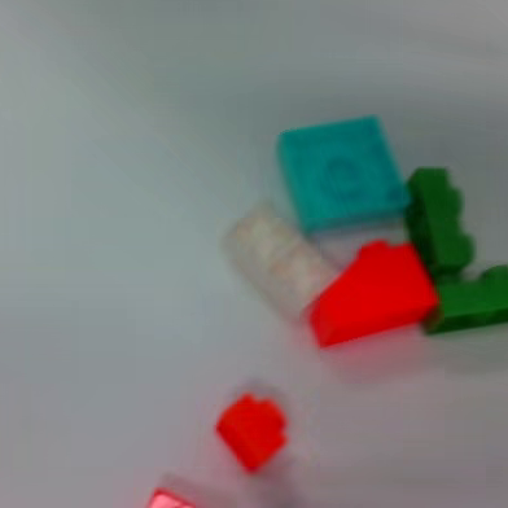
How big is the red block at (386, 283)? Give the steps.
Actual size ≈ 3.3 cm
Edge pixels: (314, 303), (427, 273)
Apparent size = √((427 - 314)² + (303 - 273)²) = 117 px
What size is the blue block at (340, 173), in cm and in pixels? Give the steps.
Actual size ≈ 3.4 cm
Edge pixels: (287, 183), (395, 163)
Apparent size = √((395 - 287)² + (183 - 163)²) = 110 px
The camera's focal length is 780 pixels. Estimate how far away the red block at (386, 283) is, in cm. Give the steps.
Distance from the camera = focal length · actual size / apparent size = 780 · 3.3 / 117 = 22.0 cm
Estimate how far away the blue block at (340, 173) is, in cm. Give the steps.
Distance from the camera = focal length · actual size / apparent size = 780 · 3.4 / 110 = 24.1 cm
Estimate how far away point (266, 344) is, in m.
0.22
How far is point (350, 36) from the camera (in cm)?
27.7
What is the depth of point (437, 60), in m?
0.27
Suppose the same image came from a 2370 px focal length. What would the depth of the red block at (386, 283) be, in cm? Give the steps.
Distance from the camera = focal length · actual size / apparent size = 2370 · 3.3 / 117 = 66.8 cm
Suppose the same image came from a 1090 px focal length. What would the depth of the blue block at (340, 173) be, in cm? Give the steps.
Distance from the camera = focal length · actual size / apparent size = 1090 · 3.4 / 110 = 33.7 cm
